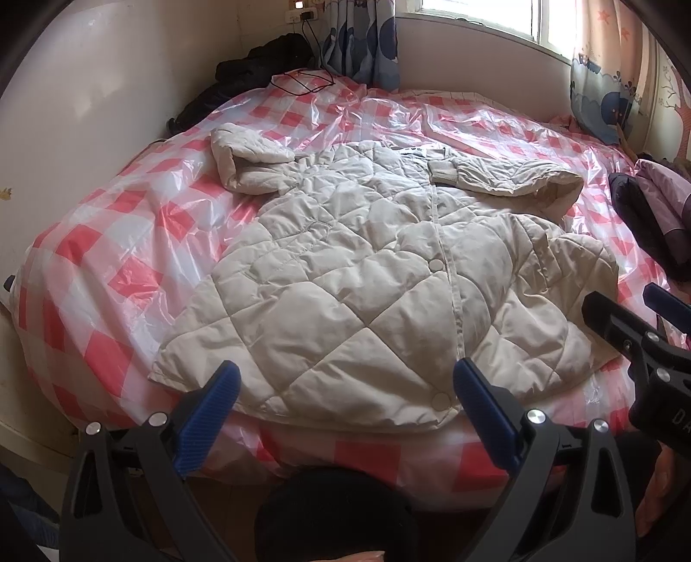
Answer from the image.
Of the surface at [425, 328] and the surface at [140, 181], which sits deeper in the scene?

the surface at [140, 181]

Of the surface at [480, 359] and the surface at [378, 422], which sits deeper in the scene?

the surface at [480, 359]

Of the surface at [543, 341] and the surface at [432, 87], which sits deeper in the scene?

the surface at [432, 87]

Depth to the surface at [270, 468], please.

roughly 193 millimeters

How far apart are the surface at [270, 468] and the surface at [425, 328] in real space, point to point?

roughly 184 millimeters

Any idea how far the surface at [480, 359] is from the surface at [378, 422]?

roughly 109 millimeters

